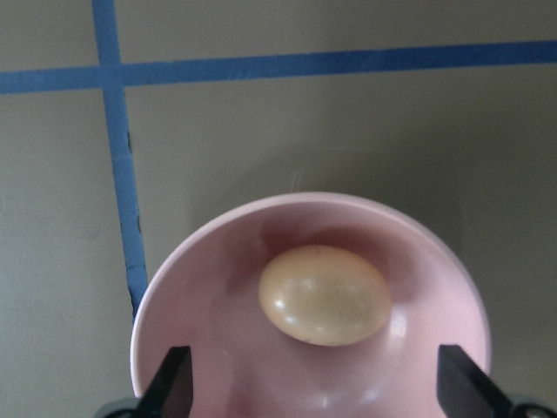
Q: Okay, how far behind point (x=224, y=53) does point (x=90, y=394) sit in centimeters? Round it.
A: 3 centimeters
Q: Distance of point (x=352, y=62) relative to point (x=289, y=241) in centimeters? Round it.
A: 9 centimeters
Q: How far does the camera sit from the egg in centimeters? Round it. Answer "missing" if you can't see it.
A: 17 centimeters
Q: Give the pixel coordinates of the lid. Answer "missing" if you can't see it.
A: missing
